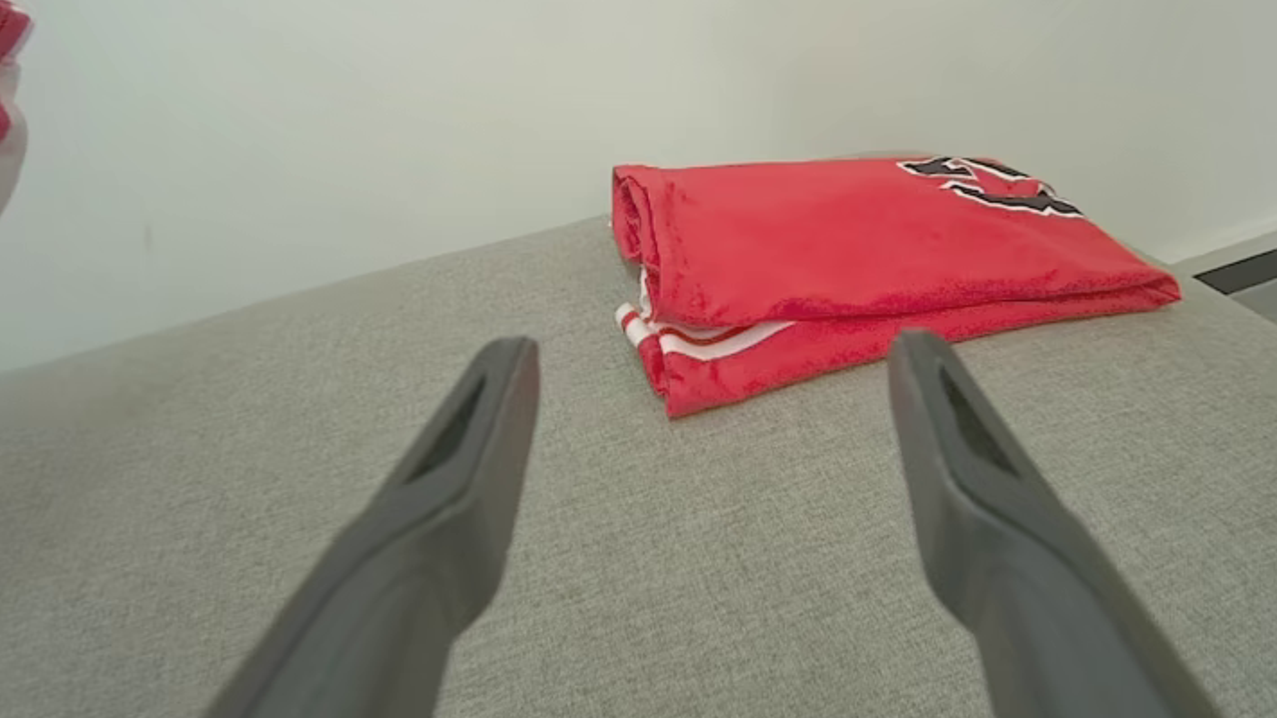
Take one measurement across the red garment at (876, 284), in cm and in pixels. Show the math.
Physical size ≈ 20.5 cm
Opposite edges: (644, 292), (1170, 275)
Apparent size = √((1170 - 644)² + (292 - 275)²) = 526 px
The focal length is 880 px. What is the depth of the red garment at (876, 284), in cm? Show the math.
Depth = focal length · physical size / apparent size = 880 · 20.5 / 526 = 34.3 cm
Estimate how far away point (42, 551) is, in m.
0.282
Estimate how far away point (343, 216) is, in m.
0.631
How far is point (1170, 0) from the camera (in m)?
0.757
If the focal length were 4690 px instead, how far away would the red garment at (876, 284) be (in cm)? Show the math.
Depth = focal length · physical size / apparent size = 4690 · 20.5 / 526 = 182.8 cm
